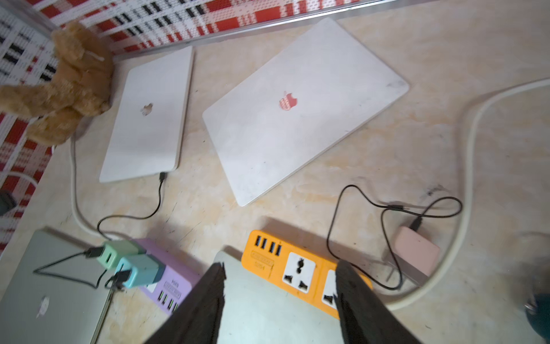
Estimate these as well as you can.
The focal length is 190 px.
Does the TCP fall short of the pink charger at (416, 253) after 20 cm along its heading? nope
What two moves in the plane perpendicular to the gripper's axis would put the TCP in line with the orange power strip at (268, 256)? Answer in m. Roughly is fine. left 0.01 and down 0.12
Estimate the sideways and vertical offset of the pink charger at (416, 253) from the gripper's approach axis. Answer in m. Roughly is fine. right 0.15 and down 0.08
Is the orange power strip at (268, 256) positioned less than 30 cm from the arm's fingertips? yep
